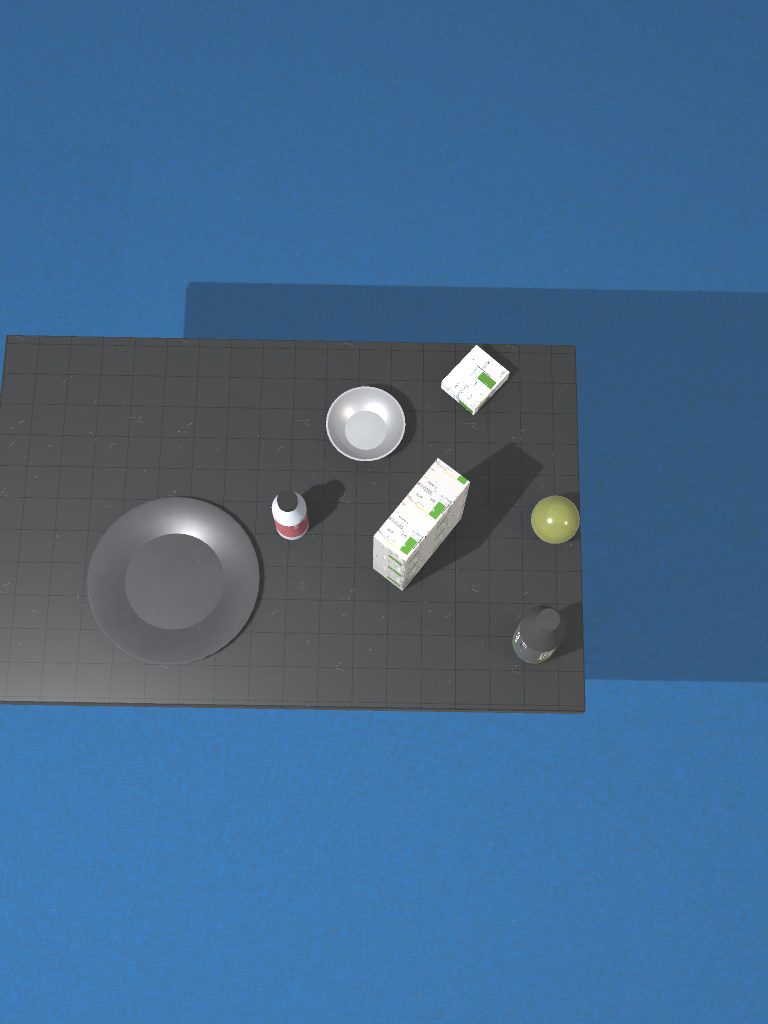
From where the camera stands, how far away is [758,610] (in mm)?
2969

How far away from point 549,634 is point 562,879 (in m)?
1.156

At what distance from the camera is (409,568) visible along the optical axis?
1914mm

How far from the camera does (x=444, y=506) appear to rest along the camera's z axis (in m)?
1.854

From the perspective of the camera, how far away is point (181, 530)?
203.1 centimetres

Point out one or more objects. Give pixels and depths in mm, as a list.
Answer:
- plate (173, 580): 2011 mm
- ball (555, 519): 1973 mm

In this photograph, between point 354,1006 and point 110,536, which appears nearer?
point 110,536

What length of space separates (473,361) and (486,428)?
10.8 cm

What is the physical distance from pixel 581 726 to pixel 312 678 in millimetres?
1087

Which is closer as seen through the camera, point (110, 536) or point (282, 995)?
point (110, 536)

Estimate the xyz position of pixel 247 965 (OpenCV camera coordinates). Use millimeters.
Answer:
(-284, 945, 2748)

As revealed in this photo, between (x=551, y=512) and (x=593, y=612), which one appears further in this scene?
(x=593, y=612)

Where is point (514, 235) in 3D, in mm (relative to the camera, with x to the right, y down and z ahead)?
(319, -676, 3223)

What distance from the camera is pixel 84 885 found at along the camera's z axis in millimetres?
2789

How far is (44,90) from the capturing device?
3323 millimetres

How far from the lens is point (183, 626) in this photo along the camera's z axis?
1.991 m

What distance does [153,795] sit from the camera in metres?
2.842

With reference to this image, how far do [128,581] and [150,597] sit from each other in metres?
0.043
